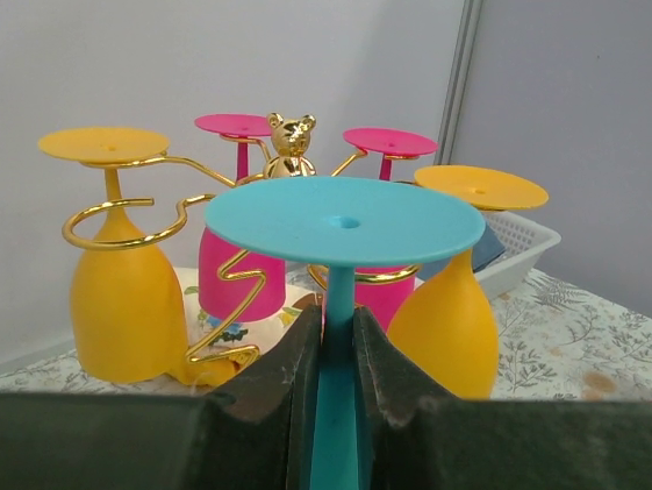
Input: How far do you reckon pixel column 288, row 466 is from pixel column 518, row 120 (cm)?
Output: About 94cm.
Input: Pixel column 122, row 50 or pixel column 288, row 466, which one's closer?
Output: Pixel column 288, row 466.
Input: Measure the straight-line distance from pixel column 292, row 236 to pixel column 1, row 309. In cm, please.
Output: About 56cm.
